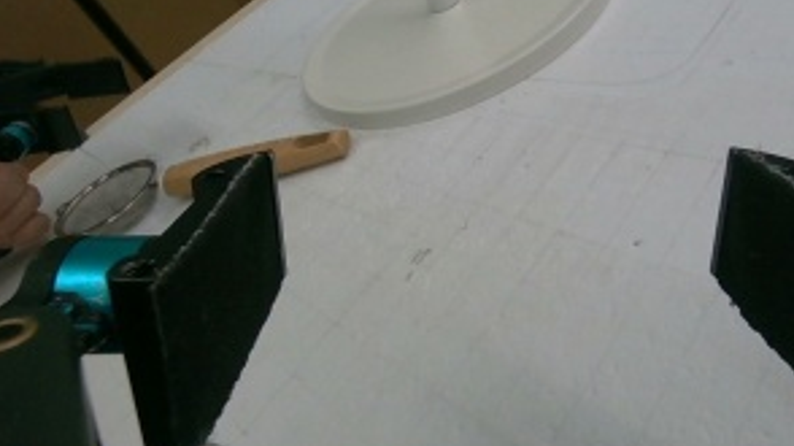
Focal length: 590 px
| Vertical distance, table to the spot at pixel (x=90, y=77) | 7.3 cm |
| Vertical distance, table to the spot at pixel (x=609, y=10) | 0.0 cm |
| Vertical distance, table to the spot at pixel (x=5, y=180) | 5.5 cm |
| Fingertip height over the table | 8.7 cm |
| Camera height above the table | 16.0 cm |
